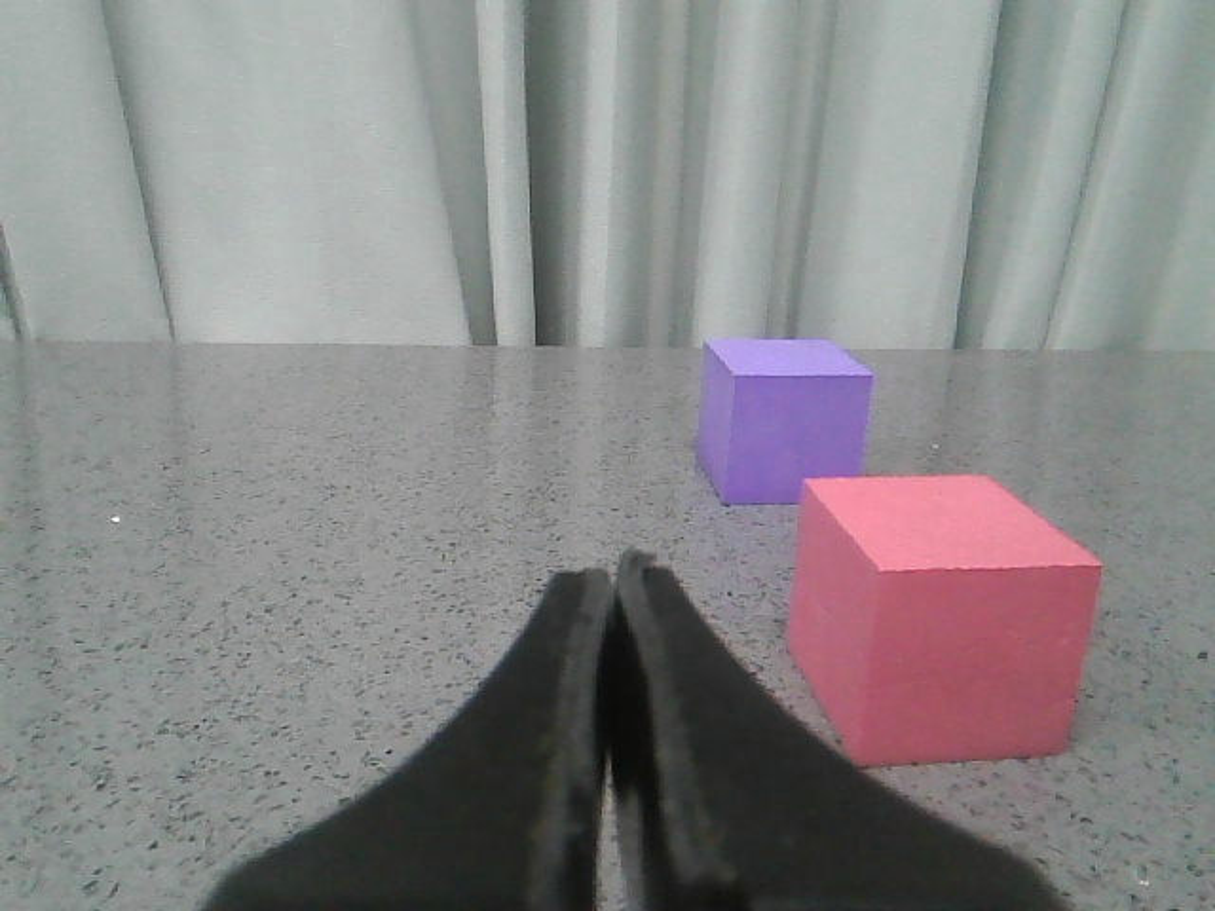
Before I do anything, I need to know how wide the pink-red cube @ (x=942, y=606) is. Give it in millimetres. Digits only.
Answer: 84
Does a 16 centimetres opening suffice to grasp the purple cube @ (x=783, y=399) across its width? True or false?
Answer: true
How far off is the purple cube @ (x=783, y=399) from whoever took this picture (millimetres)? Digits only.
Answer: 392
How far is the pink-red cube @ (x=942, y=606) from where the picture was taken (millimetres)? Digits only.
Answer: 235
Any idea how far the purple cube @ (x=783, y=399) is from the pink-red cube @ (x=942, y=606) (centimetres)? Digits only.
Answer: 16.6
